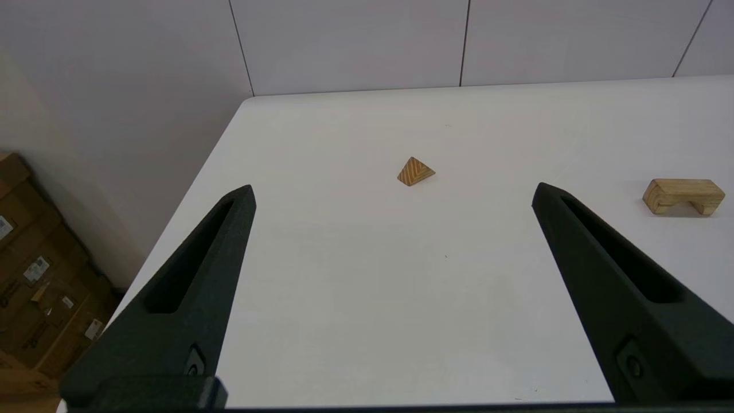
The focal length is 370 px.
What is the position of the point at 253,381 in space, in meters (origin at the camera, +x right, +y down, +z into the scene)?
(-0.094, 0.133, 0.288)

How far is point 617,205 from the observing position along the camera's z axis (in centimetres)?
42.7

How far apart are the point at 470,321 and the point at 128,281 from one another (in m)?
1.223

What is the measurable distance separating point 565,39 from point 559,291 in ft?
1.695

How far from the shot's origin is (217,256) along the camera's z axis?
0.087 m

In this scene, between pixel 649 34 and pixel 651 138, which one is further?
pixel 649 34

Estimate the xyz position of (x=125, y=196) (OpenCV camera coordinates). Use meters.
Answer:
(-0.595, -0.036, 0.885)

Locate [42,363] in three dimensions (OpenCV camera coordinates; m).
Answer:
(-0.838, 0.386, 0.932)

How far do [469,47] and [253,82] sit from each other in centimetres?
40.4

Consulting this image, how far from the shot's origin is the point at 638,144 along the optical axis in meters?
0.525

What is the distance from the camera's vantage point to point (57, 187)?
2.997 feet

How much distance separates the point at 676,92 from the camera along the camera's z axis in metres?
0.646

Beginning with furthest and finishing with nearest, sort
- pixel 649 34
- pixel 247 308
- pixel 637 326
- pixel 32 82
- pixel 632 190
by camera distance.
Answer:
pixel 32 82, pixel 649 34, pixel 632 190, pixel 247 308, pixel 637 326

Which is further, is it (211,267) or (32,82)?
(32,82)

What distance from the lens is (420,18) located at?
624 mm

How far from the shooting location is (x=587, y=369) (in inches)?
11.17

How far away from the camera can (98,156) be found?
0.811 m

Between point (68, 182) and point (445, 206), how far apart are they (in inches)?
37.44

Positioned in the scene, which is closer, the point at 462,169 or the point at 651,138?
the point at 462,169

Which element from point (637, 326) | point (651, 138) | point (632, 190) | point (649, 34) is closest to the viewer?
point (637, 326)

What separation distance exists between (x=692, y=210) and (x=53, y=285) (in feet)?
4.392

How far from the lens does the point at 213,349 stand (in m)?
0.082

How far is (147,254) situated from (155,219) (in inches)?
6.02
